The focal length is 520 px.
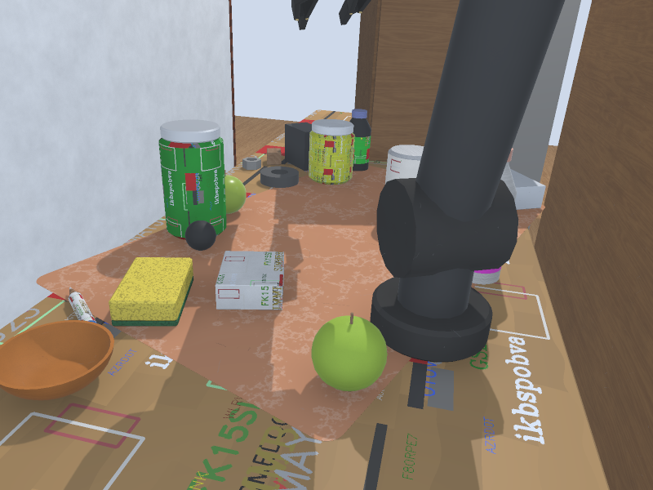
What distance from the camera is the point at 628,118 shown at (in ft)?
3.17

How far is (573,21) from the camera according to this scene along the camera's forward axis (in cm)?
218.0

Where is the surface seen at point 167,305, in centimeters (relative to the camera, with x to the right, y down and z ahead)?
(-15.7, 5.9, 51.4)

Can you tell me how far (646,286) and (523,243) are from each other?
21.4 centimetres

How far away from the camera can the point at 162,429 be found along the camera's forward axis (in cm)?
40.0

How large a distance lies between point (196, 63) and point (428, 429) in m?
1.28

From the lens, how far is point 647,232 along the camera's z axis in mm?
813

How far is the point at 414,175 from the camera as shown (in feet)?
2.48

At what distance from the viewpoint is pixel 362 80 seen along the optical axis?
120.9cm

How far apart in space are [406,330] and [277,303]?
0.485ft

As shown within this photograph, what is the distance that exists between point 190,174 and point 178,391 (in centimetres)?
31.8

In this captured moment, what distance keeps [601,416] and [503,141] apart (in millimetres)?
703

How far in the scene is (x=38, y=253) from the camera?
947mm

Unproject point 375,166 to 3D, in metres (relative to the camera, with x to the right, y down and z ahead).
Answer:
(0.103, -0.165, 1.086)

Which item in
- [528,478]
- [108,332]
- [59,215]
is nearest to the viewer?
[528,478]

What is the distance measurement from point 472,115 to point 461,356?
0.739ft

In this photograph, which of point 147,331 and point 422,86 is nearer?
point 147,331

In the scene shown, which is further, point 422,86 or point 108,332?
point 422,86

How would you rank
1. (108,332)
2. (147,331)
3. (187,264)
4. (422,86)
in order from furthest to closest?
(422,86), (187,264), (147,331), (108,332)

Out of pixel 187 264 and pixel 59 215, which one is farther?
pixel 59 215

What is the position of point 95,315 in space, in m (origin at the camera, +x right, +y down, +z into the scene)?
(-0.239, 0.073, 0.537)

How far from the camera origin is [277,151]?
3.470 ft

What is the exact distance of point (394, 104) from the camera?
3.506ft
